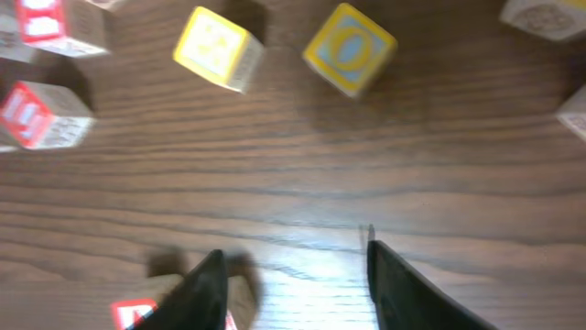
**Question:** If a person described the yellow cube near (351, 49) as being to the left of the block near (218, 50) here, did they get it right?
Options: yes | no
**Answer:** no

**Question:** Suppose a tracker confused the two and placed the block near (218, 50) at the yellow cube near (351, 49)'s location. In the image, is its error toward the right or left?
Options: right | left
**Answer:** right

